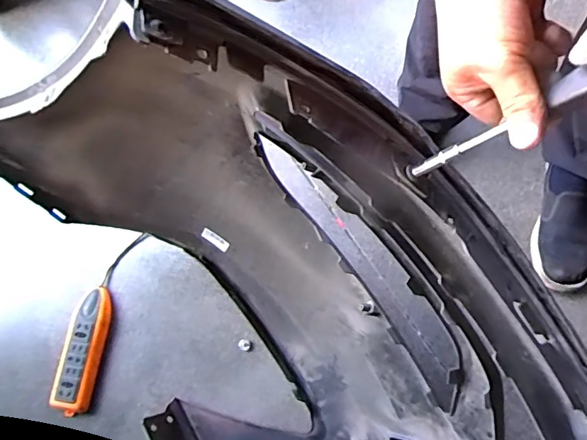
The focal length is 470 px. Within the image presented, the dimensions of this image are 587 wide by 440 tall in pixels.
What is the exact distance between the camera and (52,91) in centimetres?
54.2

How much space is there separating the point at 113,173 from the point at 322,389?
493 millimetres

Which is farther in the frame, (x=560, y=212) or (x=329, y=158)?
(x=560, y=212)

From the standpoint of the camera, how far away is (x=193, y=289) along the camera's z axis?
938mm

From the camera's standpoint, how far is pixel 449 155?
403 millimetres

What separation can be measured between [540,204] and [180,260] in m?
0.704

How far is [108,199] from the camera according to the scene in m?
0.803

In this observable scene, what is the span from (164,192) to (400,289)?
1.497 ft

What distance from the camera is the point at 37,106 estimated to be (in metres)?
0.566

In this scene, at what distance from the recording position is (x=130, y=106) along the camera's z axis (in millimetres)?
591

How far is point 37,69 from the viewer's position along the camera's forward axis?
1819 millimetres

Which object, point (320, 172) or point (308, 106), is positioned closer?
point (308, 106)

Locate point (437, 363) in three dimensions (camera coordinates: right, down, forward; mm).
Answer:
(251, 251, 826)

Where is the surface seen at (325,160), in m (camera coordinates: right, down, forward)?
(0.036, -0.067, 0.531)

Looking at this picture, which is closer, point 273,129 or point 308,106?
point 308,106

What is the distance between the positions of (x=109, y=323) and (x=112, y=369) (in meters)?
0.089

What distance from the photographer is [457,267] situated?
1.842ft

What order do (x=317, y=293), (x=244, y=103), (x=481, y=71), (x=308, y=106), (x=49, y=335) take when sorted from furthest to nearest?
(x=49, y=335) > (x=317, y=293) > (x=244, y=103) > (x=308, y=106) > (x=481, y=71)

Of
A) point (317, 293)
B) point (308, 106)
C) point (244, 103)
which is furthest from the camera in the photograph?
point (317, 293)

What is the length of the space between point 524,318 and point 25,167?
0.755m

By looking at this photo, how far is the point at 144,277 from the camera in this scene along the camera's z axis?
3.151ft

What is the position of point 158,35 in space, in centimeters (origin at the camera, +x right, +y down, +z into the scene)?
(-9.6, -13.1, 33.6)

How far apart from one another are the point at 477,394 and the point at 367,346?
6.70 inches
